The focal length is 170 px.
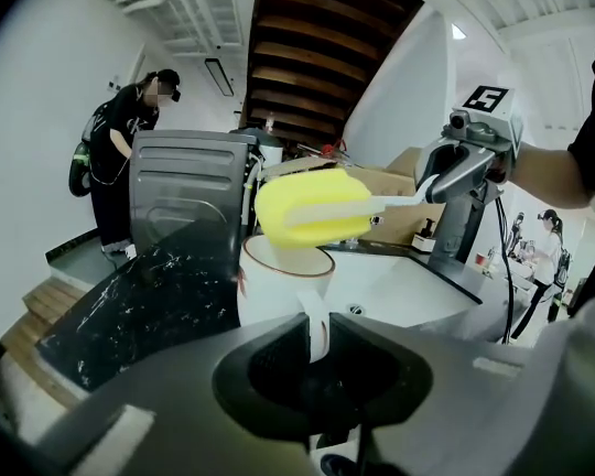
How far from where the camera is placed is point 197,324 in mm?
155

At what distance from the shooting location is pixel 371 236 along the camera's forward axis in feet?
1.901

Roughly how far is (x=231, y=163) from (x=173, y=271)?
45.9cm

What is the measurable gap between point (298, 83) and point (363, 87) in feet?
2.294

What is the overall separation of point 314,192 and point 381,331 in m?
0.084

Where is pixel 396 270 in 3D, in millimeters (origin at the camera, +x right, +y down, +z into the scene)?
(262, 89, 395)

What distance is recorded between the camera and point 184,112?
6.841 feet

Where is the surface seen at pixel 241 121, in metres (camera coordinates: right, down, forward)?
(-0.788, -1.569, 1.965)

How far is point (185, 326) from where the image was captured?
0.147m

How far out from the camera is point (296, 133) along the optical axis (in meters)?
2.194

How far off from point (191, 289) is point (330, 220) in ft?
0.684

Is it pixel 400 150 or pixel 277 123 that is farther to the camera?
pixel 277 123

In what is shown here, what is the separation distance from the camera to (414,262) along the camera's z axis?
1.534 ft

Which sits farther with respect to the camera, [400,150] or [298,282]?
[400,150]

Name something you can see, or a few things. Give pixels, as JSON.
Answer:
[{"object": "person", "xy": [115, 139]}]

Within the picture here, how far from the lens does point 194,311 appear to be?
17.0 cm

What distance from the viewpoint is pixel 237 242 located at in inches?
15.08

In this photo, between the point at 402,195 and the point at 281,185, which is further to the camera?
the point at 402,195
